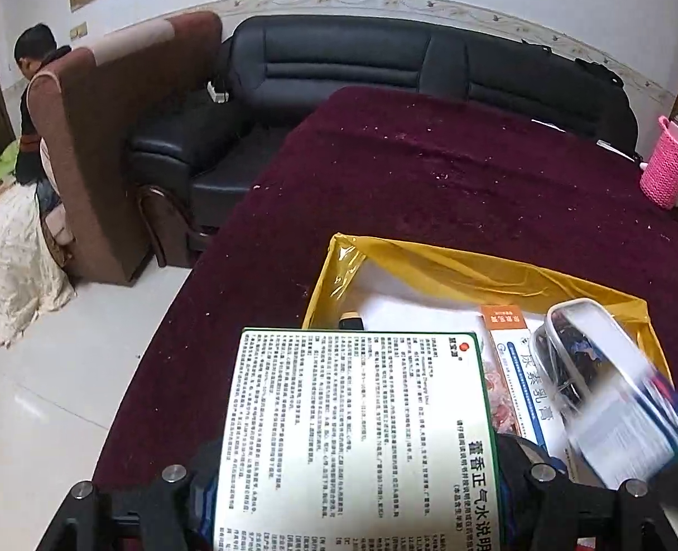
Query: From the camera, how far is the spot at pixel (92, 230)?
Result: About 0.992m
Query: Would you say the spot at pixel (267, 45) is behind the spot at pixel (257, 431), depth-wise, from the camera's view? Answer yes or no.
Result: Yes
Query: please estimate depth for the spot at pixel (544, 306)
Result: About 0.189m
Query: Compared to the spot at pixel (558, 227), how much farther from the lens is the spot at pixel (160, 70)?
Result: About 0.707m
